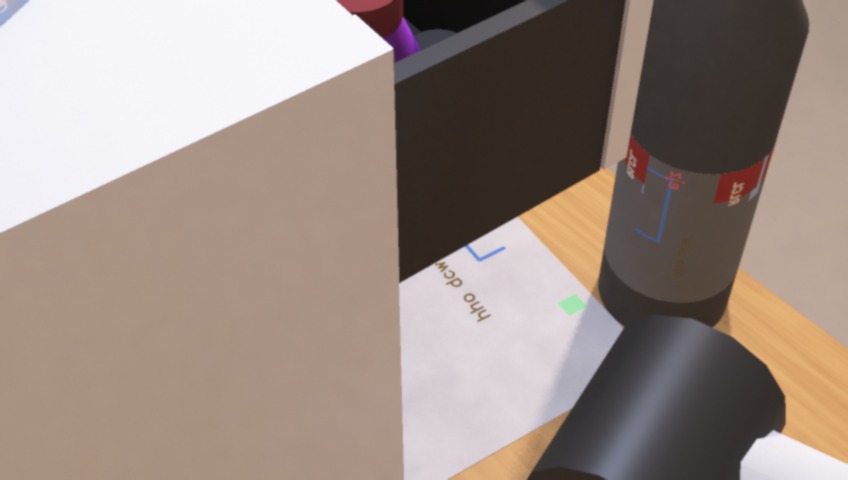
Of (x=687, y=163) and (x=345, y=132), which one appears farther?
(x=687, y=163)

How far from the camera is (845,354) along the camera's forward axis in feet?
2.587

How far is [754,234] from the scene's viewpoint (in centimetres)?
181.0

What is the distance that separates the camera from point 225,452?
0.390m

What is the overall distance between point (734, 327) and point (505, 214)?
0.391 metres

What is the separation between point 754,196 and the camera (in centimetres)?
71.3

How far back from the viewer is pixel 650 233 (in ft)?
2.392

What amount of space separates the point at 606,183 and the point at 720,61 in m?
0.276

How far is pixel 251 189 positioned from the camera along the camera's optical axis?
31.9 cm

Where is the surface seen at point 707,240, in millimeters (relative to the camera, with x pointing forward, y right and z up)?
(722, 169, 0)

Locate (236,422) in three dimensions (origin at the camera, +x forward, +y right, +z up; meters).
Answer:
(0.383, -0.059, -0.058)

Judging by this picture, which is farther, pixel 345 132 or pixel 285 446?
pixel 285 446

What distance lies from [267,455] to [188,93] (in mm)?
149

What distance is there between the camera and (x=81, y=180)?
28.6 centimetres

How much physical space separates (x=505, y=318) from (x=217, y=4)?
0.502m

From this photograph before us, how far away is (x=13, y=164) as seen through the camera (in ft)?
0.953

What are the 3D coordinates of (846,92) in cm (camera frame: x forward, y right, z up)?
(202.3, 70.7, 24.7)

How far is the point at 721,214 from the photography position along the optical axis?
2.317ft

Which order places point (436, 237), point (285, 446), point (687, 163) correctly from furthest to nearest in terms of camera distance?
1. point (687, 163)
2. point (436, 237)
3. point (285, 446)

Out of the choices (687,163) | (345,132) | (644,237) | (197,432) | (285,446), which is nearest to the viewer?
(345,132)

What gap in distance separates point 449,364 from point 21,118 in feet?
1.665

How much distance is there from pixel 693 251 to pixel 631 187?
5.5 centimetres

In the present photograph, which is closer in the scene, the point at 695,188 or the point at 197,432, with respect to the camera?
the point at 197,432
